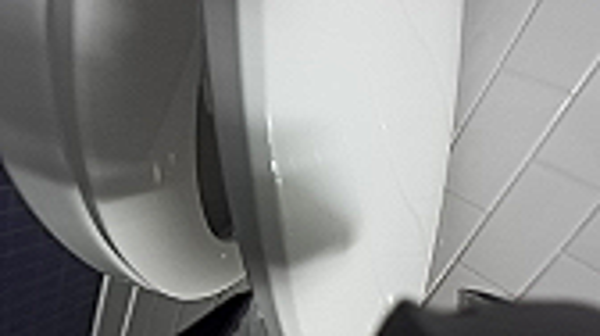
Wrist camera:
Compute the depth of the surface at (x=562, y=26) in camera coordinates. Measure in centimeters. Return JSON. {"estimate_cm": 34.8}
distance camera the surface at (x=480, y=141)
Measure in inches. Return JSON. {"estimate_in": 15.8}
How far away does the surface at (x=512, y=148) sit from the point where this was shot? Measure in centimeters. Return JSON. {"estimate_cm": 38.4}
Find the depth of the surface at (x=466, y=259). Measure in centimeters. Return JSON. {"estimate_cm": 42.4}
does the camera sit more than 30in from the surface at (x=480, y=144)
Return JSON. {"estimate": false}
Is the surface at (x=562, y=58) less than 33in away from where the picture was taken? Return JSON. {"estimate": true}
